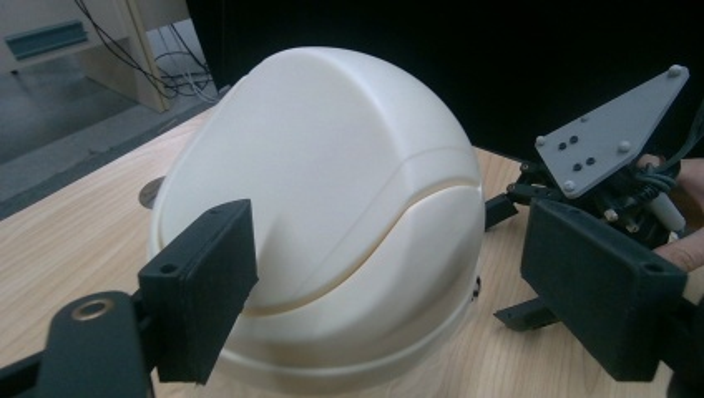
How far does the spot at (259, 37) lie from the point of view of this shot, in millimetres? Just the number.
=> 1309
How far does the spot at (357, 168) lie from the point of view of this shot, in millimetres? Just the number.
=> 104
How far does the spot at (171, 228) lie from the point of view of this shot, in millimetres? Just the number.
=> 111
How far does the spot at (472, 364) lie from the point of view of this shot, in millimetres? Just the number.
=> 245
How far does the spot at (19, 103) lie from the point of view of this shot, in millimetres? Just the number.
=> 1576
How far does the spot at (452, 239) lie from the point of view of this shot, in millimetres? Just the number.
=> 106
